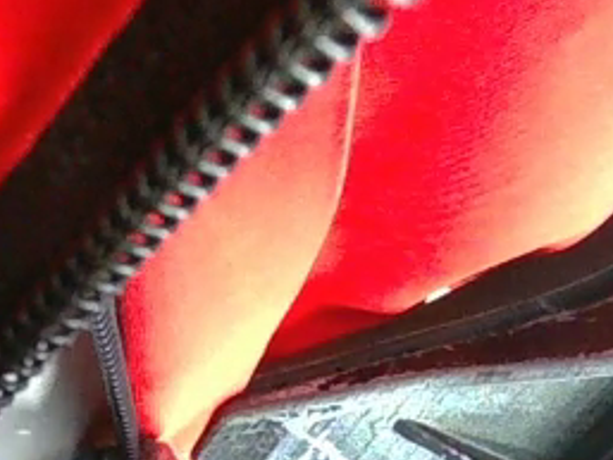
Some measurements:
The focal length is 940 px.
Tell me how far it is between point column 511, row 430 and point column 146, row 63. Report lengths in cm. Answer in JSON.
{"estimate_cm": 11.1}
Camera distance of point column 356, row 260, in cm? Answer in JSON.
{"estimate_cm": 16.8}
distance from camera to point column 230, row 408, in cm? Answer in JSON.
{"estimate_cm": 15.7}
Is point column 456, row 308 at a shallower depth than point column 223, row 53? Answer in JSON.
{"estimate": false}
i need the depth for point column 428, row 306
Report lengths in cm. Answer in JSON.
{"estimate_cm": 17.8}
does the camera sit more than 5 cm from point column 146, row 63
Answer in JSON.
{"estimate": true}
